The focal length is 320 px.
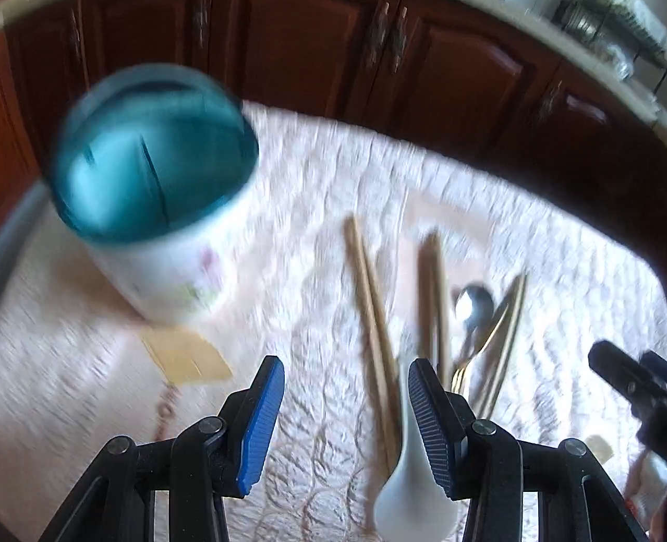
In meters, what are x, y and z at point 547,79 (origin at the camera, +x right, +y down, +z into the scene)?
(0.505, -0.475, 0.543)

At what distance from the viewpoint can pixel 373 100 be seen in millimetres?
687

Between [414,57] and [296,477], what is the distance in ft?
2.488

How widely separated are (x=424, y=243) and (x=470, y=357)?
117mm

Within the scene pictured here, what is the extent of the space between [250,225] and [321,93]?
55.8cm

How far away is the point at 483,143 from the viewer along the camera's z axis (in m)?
0.731

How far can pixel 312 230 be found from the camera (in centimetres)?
28.9

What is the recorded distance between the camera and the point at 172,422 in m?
0.172

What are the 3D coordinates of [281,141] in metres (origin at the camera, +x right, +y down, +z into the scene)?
(-0.052, -0.127, 0.295)

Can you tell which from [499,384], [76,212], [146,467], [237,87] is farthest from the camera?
[237,87]

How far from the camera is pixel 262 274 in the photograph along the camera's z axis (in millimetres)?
256

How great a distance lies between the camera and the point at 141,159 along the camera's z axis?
7.01 inches

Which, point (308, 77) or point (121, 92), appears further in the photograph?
point (308, 77)

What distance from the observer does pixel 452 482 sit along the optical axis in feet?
0.210

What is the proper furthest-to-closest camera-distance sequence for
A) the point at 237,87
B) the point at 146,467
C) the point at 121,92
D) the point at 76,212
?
1. the point at 237,87
2. the point at 121,92
3. the point at 76,212
4. the point at 146,467

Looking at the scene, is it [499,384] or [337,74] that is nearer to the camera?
[499,384]

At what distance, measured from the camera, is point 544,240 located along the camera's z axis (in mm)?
310

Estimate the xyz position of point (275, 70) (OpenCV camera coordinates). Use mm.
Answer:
(-139, -470, 638)

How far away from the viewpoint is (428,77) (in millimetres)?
618

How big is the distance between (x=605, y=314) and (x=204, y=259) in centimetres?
44.4

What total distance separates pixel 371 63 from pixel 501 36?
0.308m

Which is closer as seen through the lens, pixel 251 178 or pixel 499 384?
pixel 251 178

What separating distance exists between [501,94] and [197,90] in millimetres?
728
